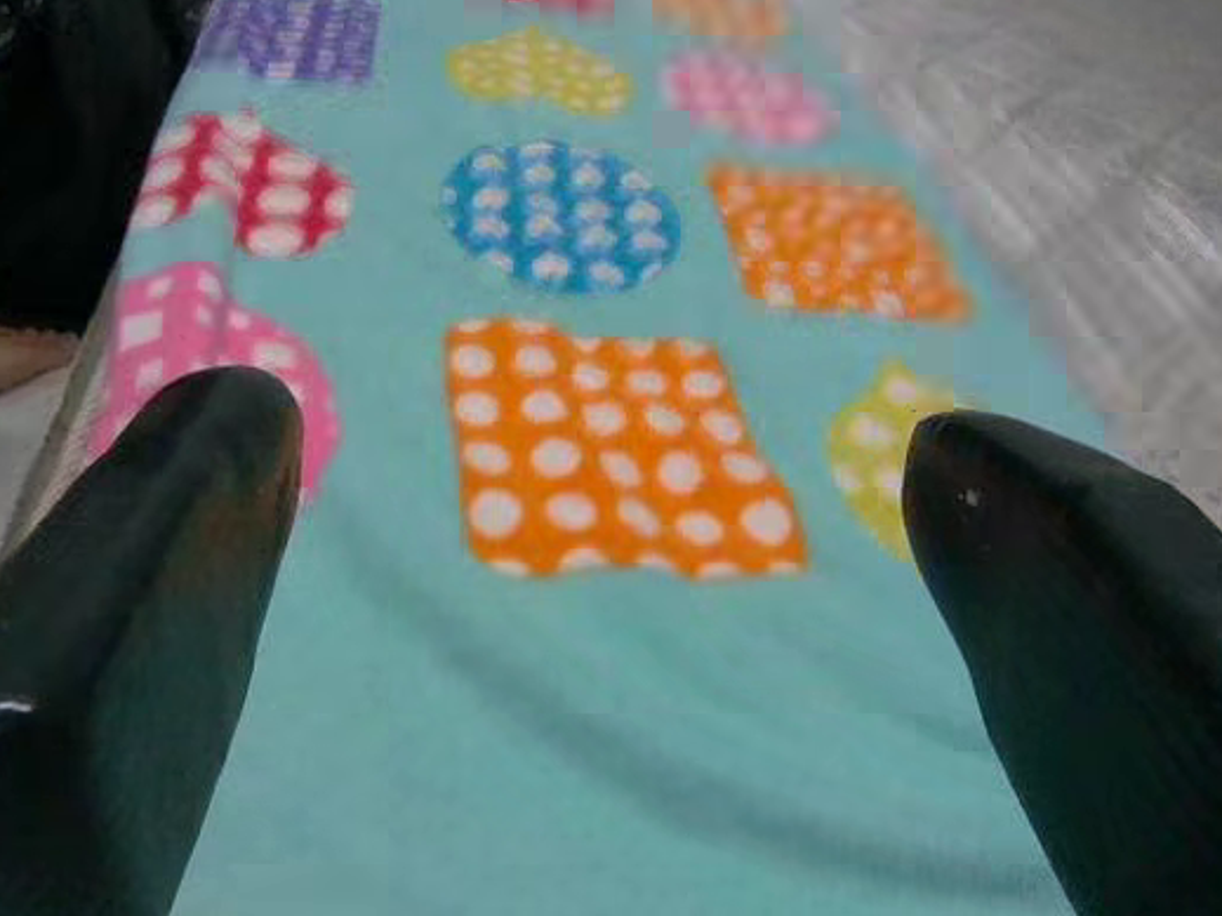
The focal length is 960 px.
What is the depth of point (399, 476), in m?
0.35
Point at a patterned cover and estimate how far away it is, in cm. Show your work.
Position in the image: (611, 302)
Endpoints: (109, 372), (1060, 375)
Apparent size = sqrt((1060 - 109)^2 + (375 - 372)^2) = 951 px
Actual size: about 44.4 cm
Distance from the camera = focal length * actual size / apparent size = 960 * 44.4 / 951 = 44.8 cm
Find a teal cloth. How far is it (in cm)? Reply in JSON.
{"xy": [479, 752], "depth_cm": 28.7}
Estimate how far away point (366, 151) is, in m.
0.51
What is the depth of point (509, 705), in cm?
29.7
